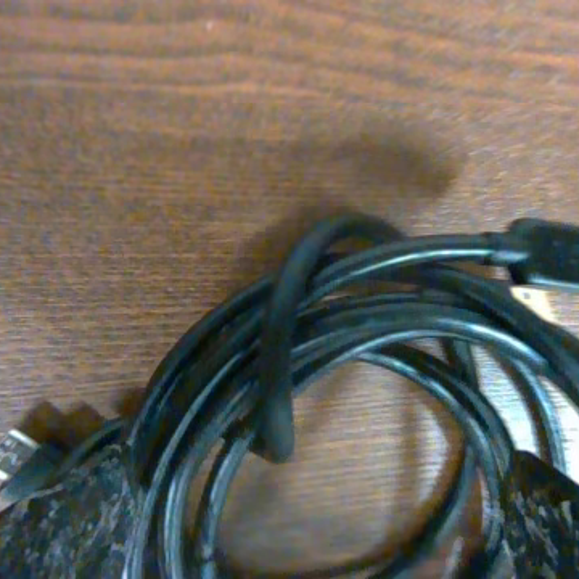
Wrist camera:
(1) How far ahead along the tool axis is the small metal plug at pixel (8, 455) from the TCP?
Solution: 1.0 in from the fingertips.
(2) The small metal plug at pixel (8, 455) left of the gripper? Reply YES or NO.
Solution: YES
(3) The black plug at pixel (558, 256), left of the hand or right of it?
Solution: The answer is right.
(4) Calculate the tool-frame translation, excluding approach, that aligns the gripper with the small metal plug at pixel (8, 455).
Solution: Go 3.1 in left and 0.8 in down.
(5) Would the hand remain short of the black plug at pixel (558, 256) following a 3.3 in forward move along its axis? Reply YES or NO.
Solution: NO
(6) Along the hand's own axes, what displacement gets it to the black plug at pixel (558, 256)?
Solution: It's 2.1 in right, 1.1 in up and 1.5 in forward in the gripper's frame.
